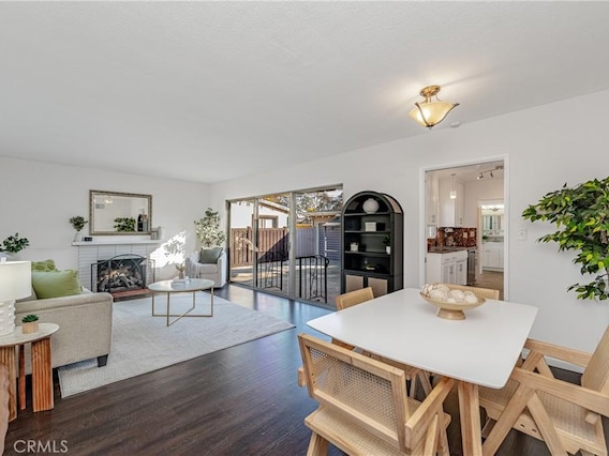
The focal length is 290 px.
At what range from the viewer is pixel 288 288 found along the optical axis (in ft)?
17.8

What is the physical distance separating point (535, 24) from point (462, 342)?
1857 mm

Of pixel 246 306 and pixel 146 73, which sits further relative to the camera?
pixel 246 306

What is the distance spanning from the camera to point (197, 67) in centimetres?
213

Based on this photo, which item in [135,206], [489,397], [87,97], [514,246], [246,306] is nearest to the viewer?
[489,397]

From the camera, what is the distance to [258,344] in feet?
10.7

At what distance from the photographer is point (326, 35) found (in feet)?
5.94

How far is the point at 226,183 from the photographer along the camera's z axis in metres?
6.89

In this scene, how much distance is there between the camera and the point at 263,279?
6.42m

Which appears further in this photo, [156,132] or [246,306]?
[246,306]

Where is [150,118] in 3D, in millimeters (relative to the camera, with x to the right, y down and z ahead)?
(-1643, -1170, 3060)

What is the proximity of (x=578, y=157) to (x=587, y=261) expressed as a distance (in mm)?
1044

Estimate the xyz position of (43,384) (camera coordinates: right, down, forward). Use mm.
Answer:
(-1854, 1113, 2011)

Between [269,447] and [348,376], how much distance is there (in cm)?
100

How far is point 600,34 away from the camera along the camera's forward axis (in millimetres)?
1871

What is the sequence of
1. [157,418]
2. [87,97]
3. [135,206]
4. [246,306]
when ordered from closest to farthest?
[157,418]
[87,97]
[246,306]
[135,206]

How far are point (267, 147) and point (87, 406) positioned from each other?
3407mm

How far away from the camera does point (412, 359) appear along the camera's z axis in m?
1.27

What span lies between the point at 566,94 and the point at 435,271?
2.76 m

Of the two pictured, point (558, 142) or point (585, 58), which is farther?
point (558, 142)

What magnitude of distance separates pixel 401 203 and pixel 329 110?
165 cm

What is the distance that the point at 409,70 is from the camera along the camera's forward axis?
222cm

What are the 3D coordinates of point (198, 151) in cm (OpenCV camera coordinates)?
(-160, -116, 436)
